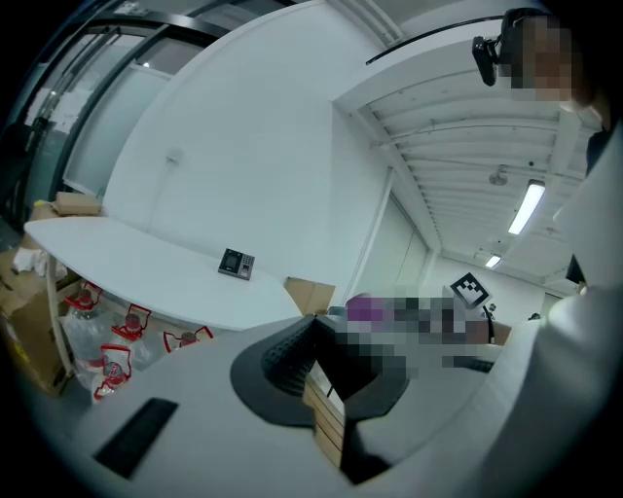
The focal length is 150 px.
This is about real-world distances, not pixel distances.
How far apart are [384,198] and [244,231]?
1.776m

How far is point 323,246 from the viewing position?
1.407 meters

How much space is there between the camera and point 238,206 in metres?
0.912

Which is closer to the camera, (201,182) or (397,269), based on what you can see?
(201,182)

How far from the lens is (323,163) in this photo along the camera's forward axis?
47.98 inches

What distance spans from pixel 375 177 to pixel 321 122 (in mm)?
958

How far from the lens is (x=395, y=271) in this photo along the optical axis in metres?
2.903

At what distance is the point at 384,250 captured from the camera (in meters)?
2.421

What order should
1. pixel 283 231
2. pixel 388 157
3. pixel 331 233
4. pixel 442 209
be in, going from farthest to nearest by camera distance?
1. pixel 442 209
2. pixel 388 157
3. pixel 331 233
4. pixel 283 231

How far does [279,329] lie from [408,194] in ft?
9.349

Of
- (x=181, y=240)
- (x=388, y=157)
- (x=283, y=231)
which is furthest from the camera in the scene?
(x=388, y=157)

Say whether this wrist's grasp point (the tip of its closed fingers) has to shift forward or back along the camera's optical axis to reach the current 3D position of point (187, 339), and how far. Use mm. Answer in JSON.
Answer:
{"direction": "forward", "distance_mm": 308}

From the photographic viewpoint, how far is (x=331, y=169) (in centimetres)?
127.8

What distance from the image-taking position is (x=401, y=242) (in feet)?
9.209

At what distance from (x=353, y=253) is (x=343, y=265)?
0.206 m

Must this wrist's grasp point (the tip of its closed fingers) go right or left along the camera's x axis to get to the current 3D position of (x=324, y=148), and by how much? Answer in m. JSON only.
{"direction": "right", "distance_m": 0.102}

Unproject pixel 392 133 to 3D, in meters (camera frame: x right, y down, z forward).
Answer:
(1.037, -1.481, 1.476)

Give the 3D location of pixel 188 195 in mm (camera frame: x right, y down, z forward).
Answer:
(-763, -320, 718)

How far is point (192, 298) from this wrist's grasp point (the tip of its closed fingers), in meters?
0.446

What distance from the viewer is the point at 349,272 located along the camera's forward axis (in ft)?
5.701

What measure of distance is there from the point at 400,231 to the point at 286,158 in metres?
2.591

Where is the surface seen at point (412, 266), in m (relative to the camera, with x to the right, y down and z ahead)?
(2.709, 0.494, 3.535)

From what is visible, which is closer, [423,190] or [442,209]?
[423,190]

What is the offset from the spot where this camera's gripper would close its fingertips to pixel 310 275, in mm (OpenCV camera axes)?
(-32, 214, 1280)

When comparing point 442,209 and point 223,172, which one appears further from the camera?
point 442,209

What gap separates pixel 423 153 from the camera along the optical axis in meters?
1.513

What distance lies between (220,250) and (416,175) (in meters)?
2.875
